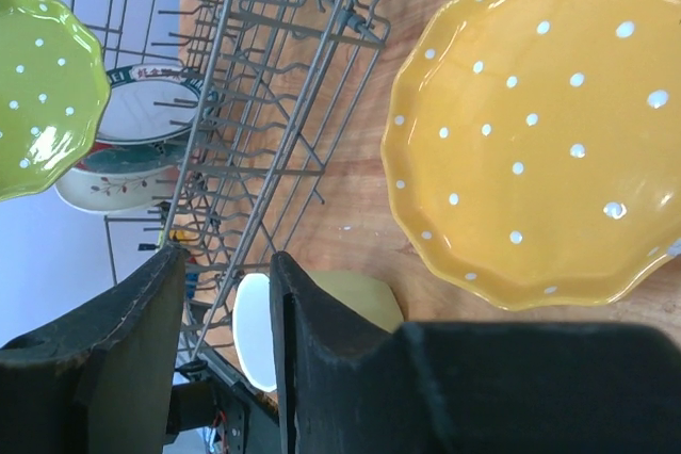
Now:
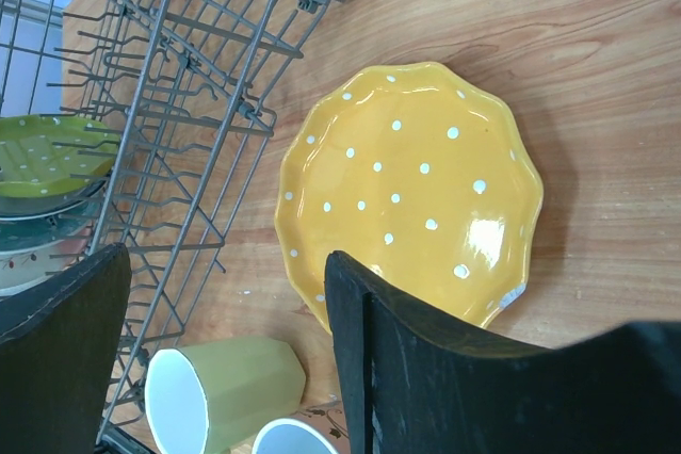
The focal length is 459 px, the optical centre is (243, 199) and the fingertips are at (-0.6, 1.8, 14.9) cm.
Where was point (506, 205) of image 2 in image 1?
out of view
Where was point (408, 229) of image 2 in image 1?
[546, 157]
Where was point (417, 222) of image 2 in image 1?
[559, 148]
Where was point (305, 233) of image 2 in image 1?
[415, 163]
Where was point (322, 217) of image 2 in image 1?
[437, 144]
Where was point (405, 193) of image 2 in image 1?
[546, 112]
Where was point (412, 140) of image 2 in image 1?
[565, 44]
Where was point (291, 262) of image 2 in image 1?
[396, 194]
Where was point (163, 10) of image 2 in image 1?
out of view
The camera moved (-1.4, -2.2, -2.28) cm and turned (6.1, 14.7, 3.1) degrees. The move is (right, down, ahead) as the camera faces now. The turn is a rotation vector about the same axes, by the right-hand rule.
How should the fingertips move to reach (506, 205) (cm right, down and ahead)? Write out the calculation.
Match in image 1: out of view, so can't triangulate
Depth ~ 25.8 cm
Right of the camera = (x - centre x) * depth / focal length = (506 - 243) * 25.8 / 459 = 14.8 cm
Down from the camera = (y - centre y) * depth / focal length = (205 - 199) * 25.8 / 459 = 0.3 cm
From the fingertips = (right, down, depth) - fingertips = (14.8, 0.3, 25.8) - (-0.6, 1.8, 14.9) = (15.4, -1.5, 10.9) cm
Between the fingers? no
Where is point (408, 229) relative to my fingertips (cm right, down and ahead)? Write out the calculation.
Match in image 1: (546, 157)
Lens distortion: small
With the camera's turn undone = (546, 157) rotated by (-6.1, -14.7, -3.1) degrees = (397, 197)
Shift in y = 197 - 229 = -32 px
Pixels from centre = 197 - 199 = -2 px
Depth = (focal length * move down - pixels from centre * move ahead) / shift = (459 * (-2.2) - (-2) * (-2.28)) / (-32) = (-1009.8 - 4.56) / (-32) = -1014.36 / (-32) = 31.7 cm
Right of the camera = (x - centre x) * depth / focal length = (408 - 243) * 31.7 / 459 = 11.4 cm
Down from the camera = (y - centre y) * depth / focal length = (229 - 199) * 31.7 / 459 = 2.1 cm
From the fingertips = (right, down, depth) - fingertips = (11.4, 2.1, 31.7) - (-0.6, 1.8, 14.9) = (12.0, 0.3, 16.8) cm
Between the fingers? no
